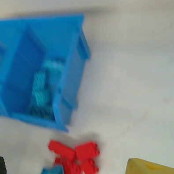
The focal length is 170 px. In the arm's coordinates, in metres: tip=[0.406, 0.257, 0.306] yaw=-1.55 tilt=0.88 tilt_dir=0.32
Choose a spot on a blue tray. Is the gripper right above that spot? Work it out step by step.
Blue tray: at (17, 42)
Spot straight below the gripper: (112, 167)
Error right in the picture ≈ -0.177 m
Error up in the picture ≈ 0.272 m
Picture right, in the arm's axes = (cos(yaw), sin(yaw)) = (cos(-1.55), sin(-1.55)) = (0.021, -1.000)
Picture up, in the arm's axes = (-sin(yaw), cos(yaw)) = (1.000, 0.021)
Move = error right × picture right + error up × picture up = -0.177 × (0.021, -1.000) + 0.272 × (1.000, 0.021) = (0.268, 0.183) m
Target = tip + move = (0.406, 0.257) + (0.268, 0.183) = (0.674, 0.440) m
Distance to move = √(0.268² + 0.183²) = 0.325 m
Lined up (within 0.02 m)? 0.325 ≥ 0.02, so no
